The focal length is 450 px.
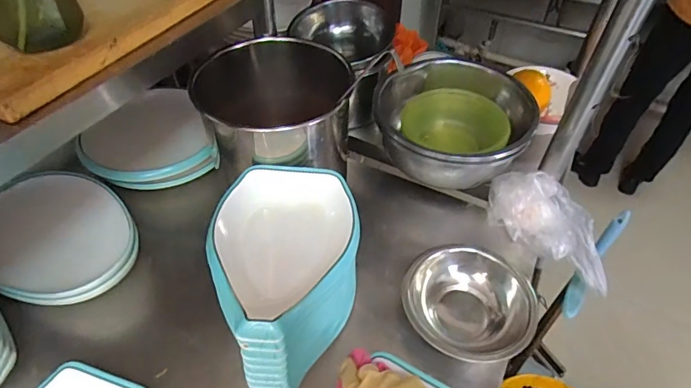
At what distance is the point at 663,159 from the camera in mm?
1999

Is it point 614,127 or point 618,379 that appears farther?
point 614,127

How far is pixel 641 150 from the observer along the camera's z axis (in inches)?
78.85

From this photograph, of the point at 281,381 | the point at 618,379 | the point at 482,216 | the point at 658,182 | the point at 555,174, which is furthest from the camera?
the point at 658,182

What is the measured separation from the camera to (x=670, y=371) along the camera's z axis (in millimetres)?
1644

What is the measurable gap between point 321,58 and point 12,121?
39.3 cm

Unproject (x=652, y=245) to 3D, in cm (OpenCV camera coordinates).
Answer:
(126.0, 21.3, 185.6)

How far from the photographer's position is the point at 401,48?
1010 millimetres

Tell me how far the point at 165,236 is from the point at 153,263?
0.049m

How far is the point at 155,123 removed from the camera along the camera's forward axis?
816 mm

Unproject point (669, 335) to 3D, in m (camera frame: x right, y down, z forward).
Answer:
(1.215, 0.530, 1.695)

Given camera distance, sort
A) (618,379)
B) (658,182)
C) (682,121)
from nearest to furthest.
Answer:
(618,379) < (682,121) < (658,182)

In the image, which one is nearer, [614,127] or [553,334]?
[553,334]

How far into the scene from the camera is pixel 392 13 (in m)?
0.807

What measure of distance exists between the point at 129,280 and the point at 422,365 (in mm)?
449

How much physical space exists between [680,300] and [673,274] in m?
0.103

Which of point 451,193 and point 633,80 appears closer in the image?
point 451,193

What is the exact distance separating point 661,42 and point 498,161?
1485 mm

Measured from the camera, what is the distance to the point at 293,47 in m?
0.662

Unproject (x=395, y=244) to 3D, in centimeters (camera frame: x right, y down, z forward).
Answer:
(8.0, 8.1, 72.7)

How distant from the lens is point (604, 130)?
80.44 inches

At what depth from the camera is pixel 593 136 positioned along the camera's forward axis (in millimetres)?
2061

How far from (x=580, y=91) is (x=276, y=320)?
50.9cm
